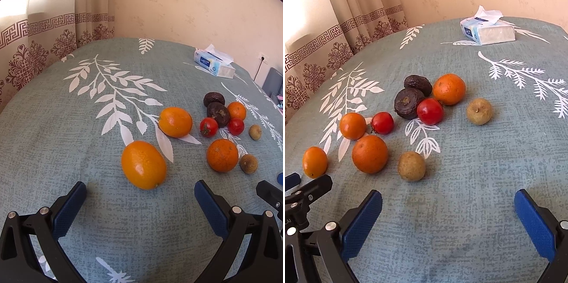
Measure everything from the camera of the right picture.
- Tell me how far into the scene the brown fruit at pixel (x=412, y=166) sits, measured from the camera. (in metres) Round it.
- 0.13 metres
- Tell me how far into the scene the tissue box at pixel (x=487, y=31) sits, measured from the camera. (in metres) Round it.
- 0.27 metres
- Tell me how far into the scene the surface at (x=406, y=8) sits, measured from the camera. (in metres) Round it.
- 0.88 metres
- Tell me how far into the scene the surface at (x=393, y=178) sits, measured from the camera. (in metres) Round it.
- 0.15 metres
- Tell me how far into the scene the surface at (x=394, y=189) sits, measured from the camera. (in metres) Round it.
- 0.14 metres
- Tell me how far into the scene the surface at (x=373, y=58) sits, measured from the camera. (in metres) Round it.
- 0.44 metres
